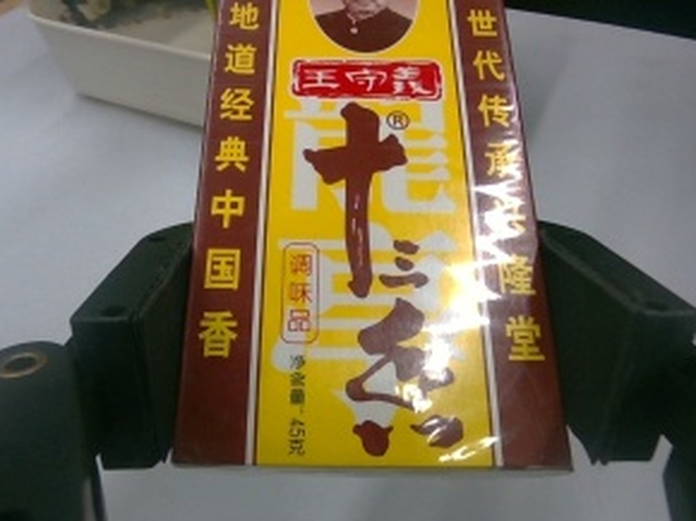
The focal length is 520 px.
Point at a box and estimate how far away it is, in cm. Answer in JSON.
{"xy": [368, 339], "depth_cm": 7.5}
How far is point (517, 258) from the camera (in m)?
0.080
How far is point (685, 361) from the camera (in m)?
0.063
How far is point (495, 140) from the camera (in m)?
0.087
